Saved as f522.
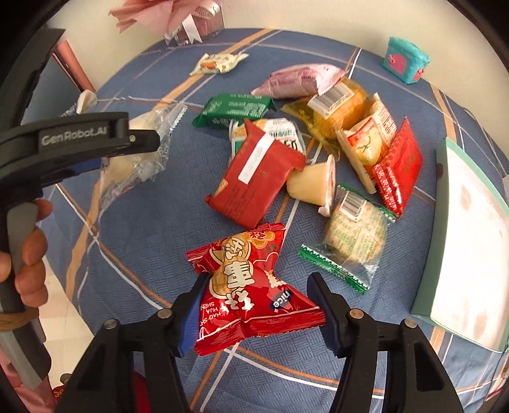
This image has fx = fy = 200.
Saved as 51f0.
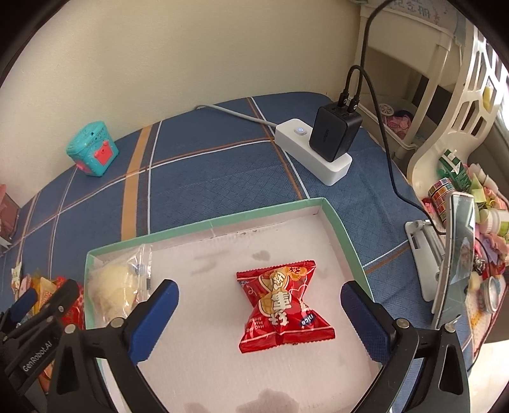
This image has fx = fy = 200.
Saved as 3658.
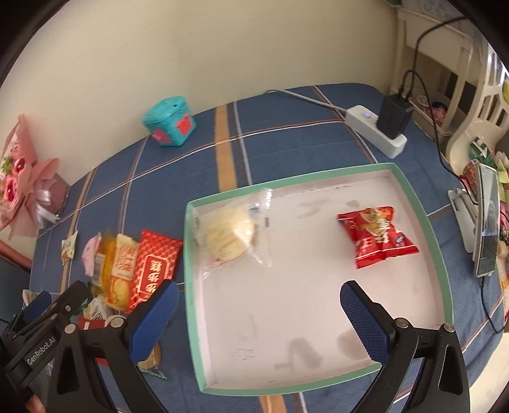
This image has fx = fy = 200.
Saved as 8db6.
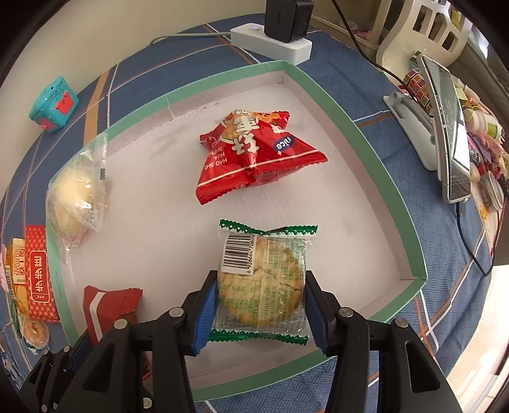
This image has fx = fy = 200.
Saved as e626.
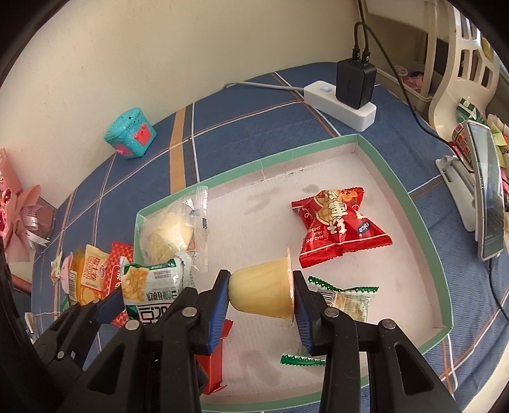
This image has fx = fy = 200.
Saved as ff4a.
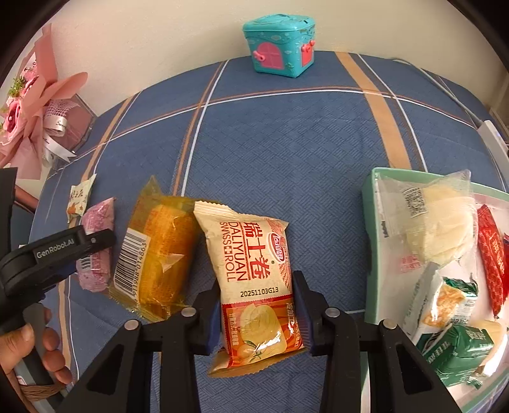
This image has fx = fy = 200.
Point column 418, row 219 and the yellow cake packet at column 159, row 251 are 16 cm apart.
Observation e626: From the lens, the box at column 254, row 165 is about 21 cm away.
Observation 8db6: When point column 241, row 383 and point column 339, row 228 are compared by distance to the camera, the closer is point column 241, row 383.
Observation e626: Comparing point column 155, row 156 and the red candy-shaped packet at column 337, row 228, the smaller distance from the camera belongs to the red candy-shaped packet at column 337, row 228.
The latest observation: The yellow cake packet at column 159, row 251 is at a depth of 11 cm.
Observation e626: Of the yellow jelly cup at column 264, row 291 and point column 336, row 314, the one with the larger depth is the yellow jelly cup at column 264, row 291.
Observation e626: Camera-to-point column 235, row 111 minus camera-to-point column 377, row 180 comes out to 11 cm.
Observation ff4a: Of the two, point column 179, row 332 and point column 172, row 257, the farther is point column 172, row 257.
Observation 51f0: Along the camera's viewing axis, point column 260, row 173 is 25 cm out.
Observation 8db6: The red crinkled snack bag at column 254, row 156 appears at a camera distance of 10 cm.
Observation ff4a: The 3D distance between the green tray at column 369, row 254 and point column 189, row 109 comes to 25 cm.
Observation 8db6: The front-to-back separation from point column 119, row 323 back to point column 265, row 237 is 5 cm.
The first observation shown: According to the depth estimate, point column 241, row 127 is 17 cm from the camera.
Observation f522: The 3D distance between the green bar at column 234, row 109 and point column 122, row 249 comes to 18 cm.
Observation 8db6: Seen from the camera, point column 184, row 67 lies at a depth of 18 cm.
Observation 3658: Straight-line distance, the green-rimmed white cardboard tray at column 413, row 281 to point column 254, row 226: 20 cm.
